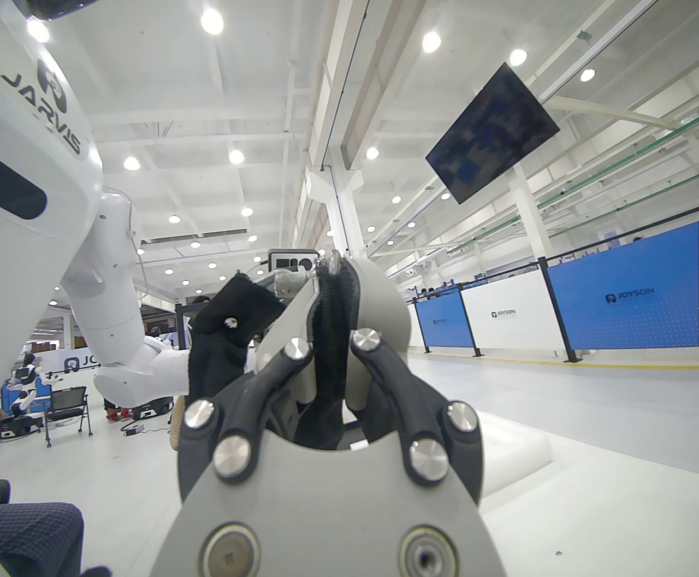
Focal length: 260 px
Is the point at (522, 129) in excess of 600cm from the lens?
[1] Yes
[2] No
[2] No
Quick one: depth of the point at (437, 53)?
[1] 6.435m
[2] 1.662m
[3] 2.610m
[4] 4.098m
[3] 2.610m
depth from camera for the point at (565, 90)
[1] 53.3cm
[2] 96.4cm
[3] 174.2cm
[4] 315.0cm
[4] 315.0cm
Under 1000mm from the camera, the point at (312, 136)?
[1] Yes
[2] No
[2] No
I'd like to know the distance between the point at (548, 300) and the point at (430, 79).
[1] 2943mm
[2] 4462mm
[1] 2943mm
